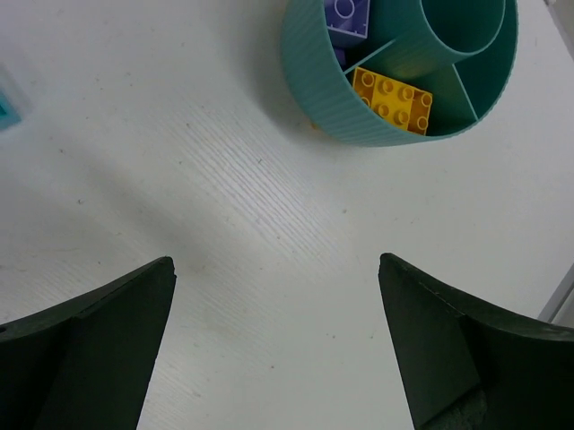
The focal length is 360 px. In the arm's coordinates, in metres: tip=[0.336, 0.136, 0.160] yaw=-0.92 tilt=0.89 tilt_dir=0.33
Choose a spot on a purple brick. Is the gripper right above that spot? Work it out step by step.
Purple brick: at (348, 16)
Spot straight below the gripper: (220, 236)
Offset right in the image ≈ 0.062 m
Offset up in the image ≈ 0.135 m
Image right, in the arm's axes = (cos(yaw), sin(yaw)) = (cos(-0.92), sin(-0.92)) = (0.606, -0.796)
Image up, in the arm's axes = (-sin(yaw), cos(yaw)) = (0.796, 0.606)
Move = offset right × image right + offset up × image up = 0.062 × (0.606, -0.796) + 0.135 × (0.796, 0.606) = (0.145, 0.032) m
Goal = tip + move = (0.336, 0.136) + (0.145, 0.032) = (0.481, 0.168) m
Distance to move = √(0.145² + 0.032²) = 0.148 m
Lined up (within 0.02 m)? 0.148 ≥ 0.02, so no
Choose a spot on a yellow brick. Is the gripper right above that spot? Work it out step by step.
Yellow brick: at (392, 100)
Spot straight below the gripper: (220, 236)
Offset right in the image ≈ 0.102 m
Offset up in the image ≈ 0.092 m
Image right, in the arm's axes = (cos(yaw), sin(yaw)) = (cos(-0.92), sin(-0.92)) = (0.606, -0.796)
Image up, in the arm's axes = (-sin(yaw), cos(yaw)) = (0.796, 0.606)
Move = offset right × image right + offset up × image up = 0.102 × (0.606, -0.796) + 0.092 × (0.796, 0.606) = (0.135, -0.025) m
Goal = tip + move = (0.336, 0.136) + (0.135, -0.025) = (0.471, 0.111) m
Distance to move = √(0.135² + (-0.025)²) = 0.137 m
Lined up (within 0.02 m)? 0.137 ≥ 0.02, so no
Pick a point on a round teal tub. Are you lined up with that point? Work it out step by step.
Round teal tub: at (359, 98)
Spot straight below the gripper: (220, 236)
Offset right in the image ≈ 0.062 m
Offset up in the image ≈ 0.083 m
Image right, in the arm's axes = (cos(yaw), sin(yaw)) = (cos(-0.92), sin(-0.92)) = (0.606, -0.796)
Image up, in the arm's axes = (-sin(yaw), cos(yaw)) = (0.796, 0.606)
Move = offset right × image right + offset up × image up = 0.062 × (0.606, -0.796) + 0.083 × (0.796, 0.606) = (0.104, 0.001) m
Goal = tip + move = (0.336, 0.136) + (0.104, 0.001) = (0.440, 0.137) m
Distance to move = √(0.104² + 0.001²) = 0.104 m
Lined up (within 0.02 m)? 0.104 ≥ 0.02, so no
